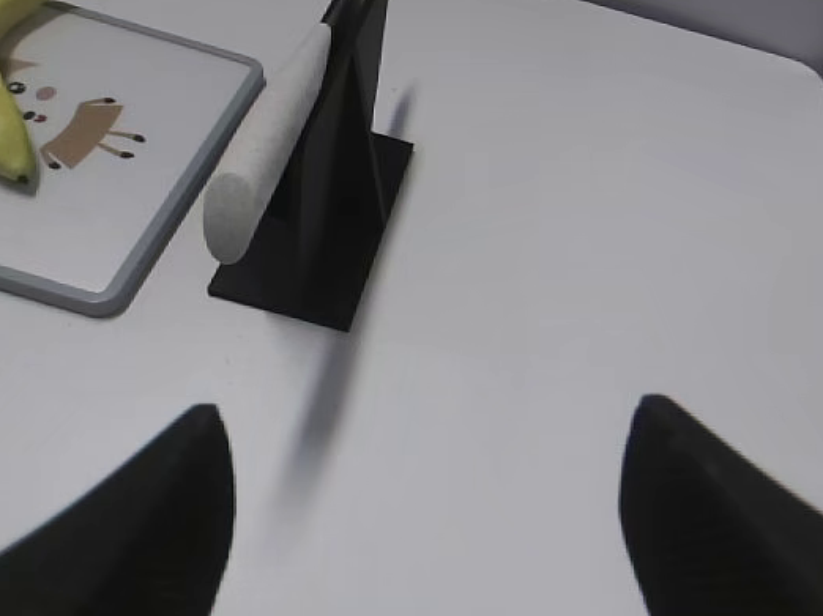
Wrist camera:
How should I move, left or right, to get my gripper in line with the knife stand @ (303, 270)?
Left
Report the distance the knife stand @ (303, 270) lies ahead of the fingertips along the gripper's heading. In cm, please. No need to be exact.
27 centimeters
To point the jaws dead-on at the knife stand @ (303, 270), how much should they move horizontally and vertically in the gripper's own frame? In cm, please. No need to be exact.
Left: 6 centimeters, down: 8 centimeters
